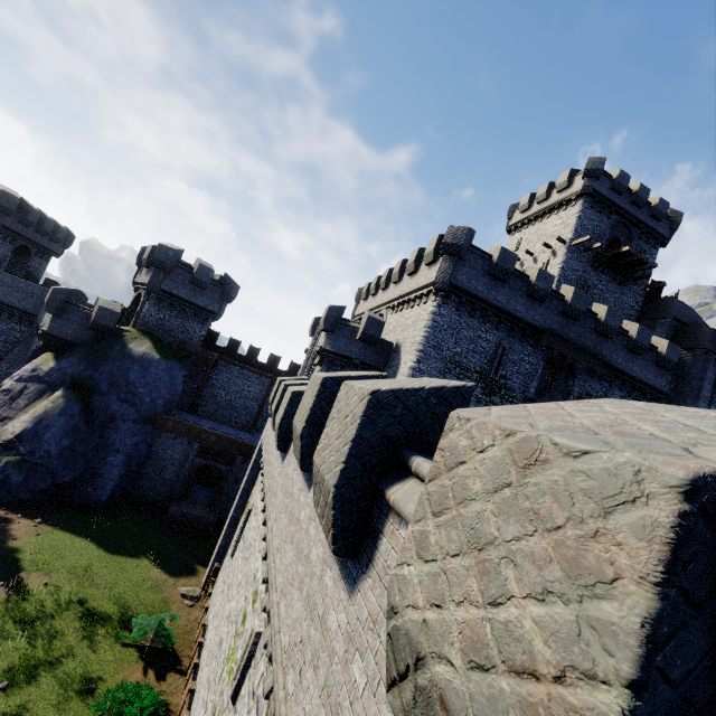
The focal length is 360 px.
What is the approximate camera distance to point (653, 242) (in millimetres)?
33875

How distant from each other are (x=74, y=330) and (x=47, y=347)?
7.94 ft

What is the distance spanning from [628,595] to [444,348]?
21186mm

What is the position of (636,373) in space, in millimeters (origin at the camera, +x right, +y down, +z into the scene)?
(19669, 1069, 25328)

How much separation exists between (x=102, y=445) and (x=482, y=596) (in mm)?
27092

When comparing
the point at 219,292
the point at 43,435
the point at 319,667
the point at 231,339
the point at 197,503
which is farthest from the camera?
the point at 231,339

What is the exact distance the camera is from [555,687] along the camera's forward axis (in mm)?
1130

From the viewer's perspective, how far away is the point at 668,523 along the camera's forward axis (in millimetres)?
1034

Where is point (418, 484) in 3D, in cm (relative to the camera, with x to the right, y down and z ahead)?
(58, 120, 339)

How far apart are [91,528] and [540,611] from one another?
24606mm

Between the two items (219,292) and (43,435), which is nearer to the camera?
(43,435)

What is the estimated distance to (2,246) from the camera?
33.2 metres

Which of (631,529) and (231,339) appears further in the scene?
(231,339)

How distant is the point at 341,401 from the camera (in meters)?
4.82

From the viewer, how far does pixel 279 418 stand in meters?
10.7

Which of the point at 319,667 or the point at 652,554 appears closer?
the point at 652,554

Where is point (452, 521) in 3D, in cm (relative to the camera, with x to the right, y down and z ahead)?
(49, 86, 187)

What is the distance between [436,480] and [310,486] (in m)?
4.93

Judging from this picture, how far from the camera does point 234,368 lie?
32.5 meters

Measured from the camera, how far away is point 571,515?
130cm

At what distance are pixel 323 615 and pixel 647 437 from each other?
398 cm

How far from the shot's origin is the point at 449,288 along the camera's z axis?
70.3ft

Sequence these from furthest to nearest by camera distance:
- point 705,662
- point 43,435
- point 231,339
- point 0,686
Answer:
point 231,339, point 43,435, point 0,686, point 705,662
